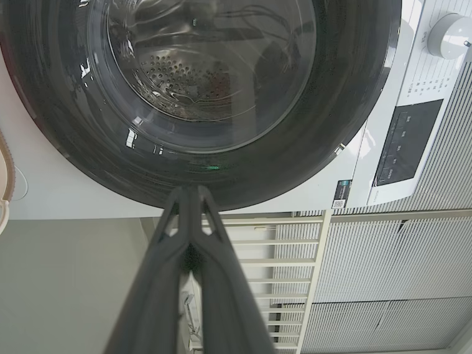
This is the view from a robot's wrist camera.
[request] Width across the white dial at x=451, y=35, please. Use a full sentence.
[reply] For the white dial at x=451, y=35, the width is 5.2 centimeters.
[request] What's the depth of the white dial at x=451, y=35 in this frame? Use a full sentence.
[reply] The white dial at x=451, y=35 sits 36.7 centimeters from the camera.
